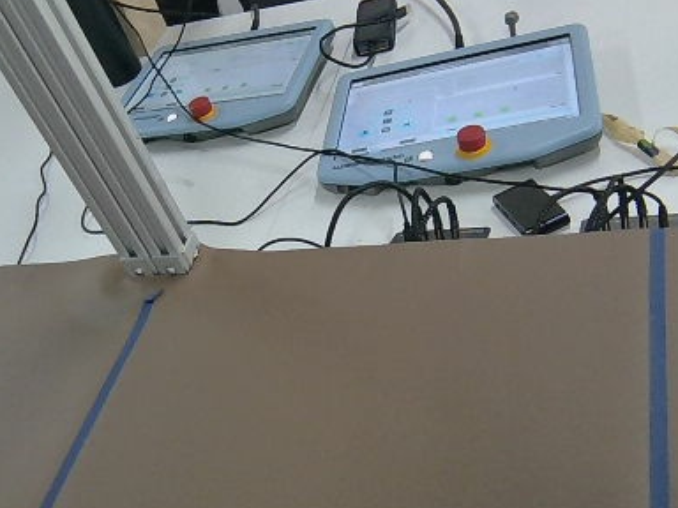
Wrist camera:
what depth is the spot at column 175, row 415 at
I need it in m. Roughly 0.588 meters from the viewpoint.
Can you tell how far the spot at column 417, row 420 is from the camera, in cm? It's about 52.2 centimeters away.
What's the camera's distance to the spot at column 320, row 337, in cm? Looks like 60.3 centimeters.
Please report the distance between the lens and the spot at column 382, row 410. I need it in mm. Estimated at 537 millimeters.
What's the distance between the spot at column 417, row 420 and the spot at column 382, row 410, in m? It's about 0.027 meters.
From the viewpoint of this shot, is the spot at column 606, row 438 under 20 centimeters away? No
